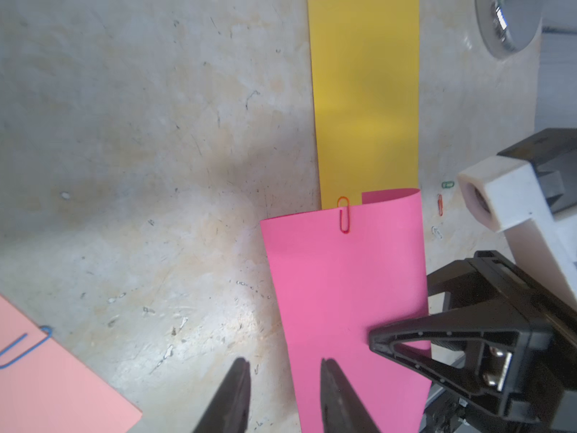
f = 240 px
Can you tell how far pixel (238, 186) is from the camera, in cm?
18.2 centimetres.
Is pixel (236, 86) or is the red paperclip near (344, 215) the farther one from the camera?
Pixel (236, 86).
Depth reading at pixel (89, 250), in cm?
13.8 centimetres.
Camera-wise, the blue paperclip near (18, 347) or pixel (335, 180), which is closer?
The blue paperclip near (18, 347).
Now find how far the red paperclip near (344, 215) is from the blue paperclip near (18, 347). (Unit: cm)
19.2 centimetres.
